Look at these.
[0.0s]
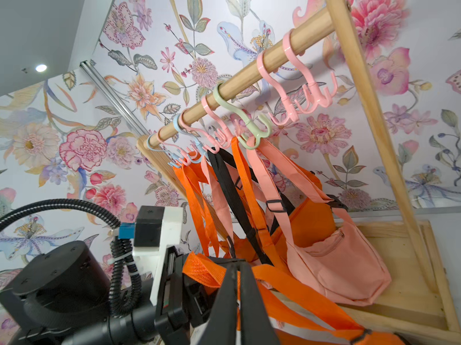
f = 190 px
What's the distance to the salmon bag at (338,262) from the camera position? roughly 49.7 centimeters
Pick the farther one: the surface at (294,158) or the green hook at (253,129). the surface at (294,158)
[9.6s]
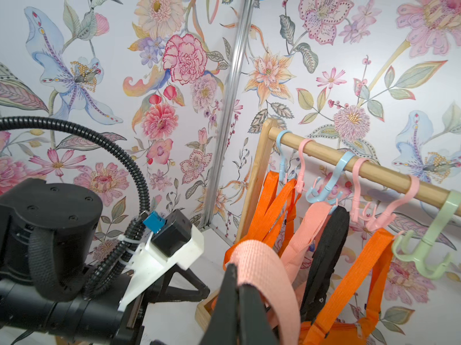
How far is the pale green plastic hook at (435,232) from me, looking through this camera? roughly 29.3 centimeters
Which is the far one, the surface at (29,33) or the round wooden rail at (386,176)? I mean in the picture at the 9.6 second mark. the surface at (29,33)
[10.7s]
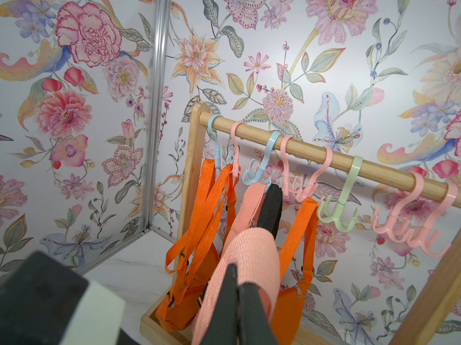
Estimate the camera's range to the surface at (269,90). roughly 59.7 centimeters
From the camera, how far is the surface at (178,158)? roughly 80.9 centimeters
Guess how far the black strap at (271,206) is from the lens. roughly 39.5 centimeters
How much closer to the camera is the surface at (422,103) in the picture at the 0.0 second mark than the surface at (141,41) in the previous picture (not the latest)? 12.0 centimeters
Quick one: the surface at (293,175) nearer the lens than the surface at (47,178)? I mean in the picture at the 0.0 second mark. yep
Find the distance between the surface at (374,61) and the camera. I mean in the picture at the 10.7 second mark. roughly 46.8 centimeters
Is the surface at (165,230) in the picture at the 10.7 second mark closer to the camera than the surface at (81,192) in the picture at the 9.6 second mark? nope
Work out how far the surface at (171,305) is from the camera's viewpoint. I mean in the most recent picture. roughly 41.0 centimeters
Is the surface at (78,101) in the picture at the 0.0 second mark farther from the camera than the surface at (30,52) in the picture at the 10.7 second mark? yep
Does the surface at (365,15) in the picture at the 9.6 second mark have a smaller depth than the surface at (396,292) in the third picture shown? yep
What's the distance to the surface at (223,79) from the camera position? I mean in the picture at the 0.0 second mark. roughly 59.8 centimeters
